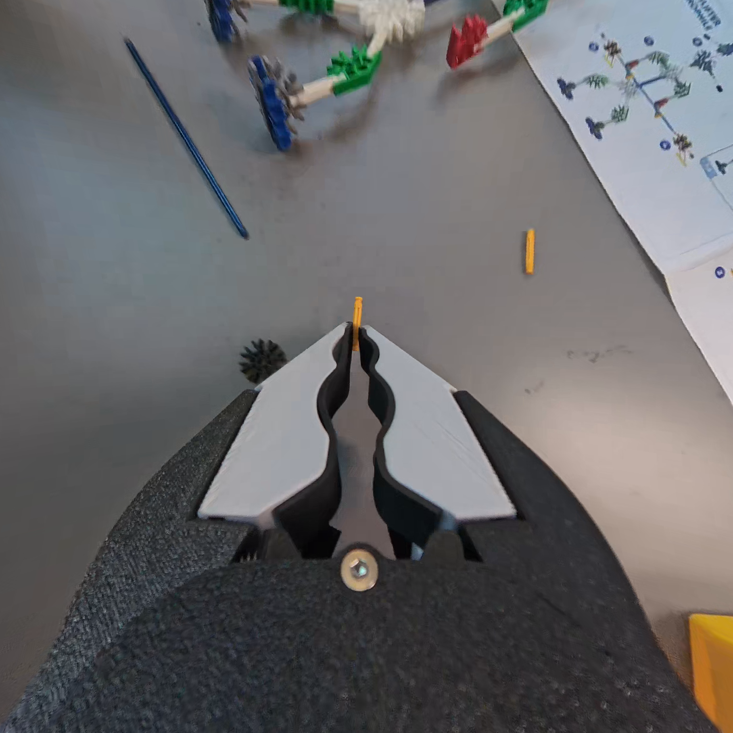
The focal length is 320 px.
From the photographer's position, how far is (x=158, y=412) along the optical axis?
6.29 inches

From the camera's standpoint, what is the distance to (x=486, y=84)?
200 mm

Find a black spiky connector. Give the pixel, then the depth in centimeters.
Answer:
[262,360], 16.6 centimeters

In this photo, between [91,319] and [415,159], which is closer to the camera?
[91,319]

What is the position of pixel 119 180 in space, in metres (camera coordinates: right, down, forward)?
(-0.136, -0.102, 0.174)

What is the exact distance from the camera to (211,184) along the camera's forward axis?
0.175 m

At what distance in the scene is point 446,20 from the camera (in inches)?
8.04

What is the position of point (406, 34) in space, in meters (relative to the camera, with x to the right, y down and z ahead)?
(0.025, -0.207, 0.201)

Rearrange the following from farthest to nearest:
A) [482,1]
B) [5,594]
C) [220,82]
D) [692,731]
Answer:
[482,1], [220,82], [5,594], [692,731]

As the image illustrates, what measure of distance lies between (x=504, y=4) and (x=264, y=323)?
23.0cm

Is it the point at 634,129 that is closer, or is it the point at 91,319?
the point at 91,319

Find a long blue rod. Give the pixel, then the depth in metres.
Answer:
[185,136], 0.177 metres

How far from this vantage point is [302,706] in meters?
0.040

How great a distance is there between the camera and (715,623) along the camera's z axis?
154 mm

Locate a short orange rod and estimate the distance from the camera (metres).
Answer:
(357, 312), 0.156 metres

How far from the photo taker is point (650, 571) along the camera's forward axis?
16.6 centimetres

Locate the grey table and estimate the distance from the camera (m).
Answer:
(433, 226), 0.185 m

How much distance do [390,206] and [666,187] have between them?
16.7 centimetres

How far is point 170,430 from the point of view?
0.159 meters

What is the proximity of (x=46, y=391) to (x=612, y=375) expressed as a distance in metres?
0.292

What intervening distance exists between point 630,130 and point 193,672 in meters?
0.306
